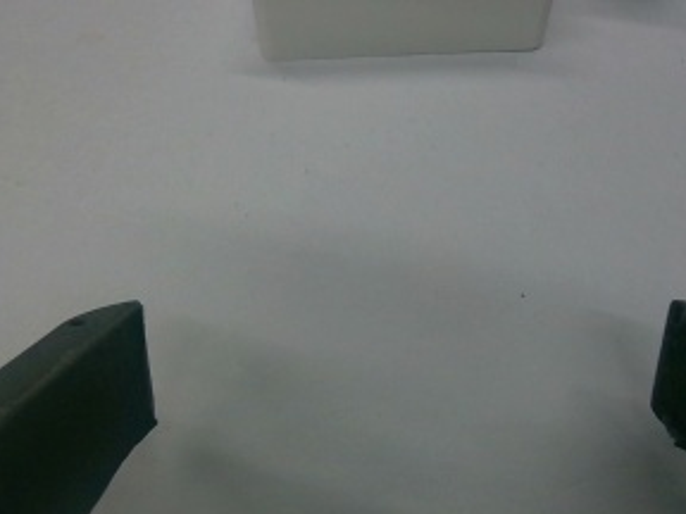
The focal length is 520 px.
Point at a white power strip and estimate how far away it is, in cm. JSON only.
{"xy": [308, 29], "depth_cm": 15.3}
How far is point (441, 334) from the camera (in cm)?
11.5
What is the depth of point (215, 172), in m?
0.14
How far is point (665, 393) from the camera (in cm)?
9.5
